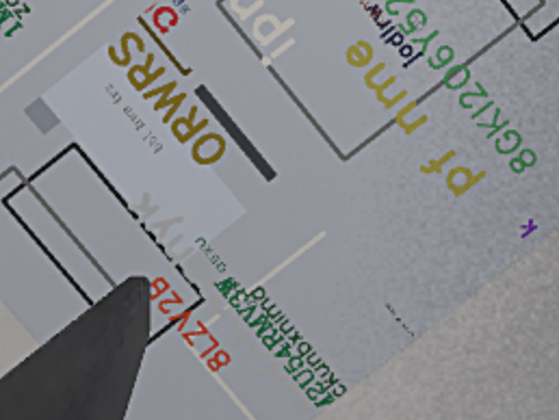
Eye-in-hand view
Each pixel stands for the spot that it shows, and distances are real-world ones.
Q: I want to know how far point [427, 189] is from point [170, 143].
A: 0.092 m
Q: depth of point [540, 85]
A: 0.433 m
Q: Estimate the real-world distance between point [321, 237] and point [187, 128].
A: 0.061 m
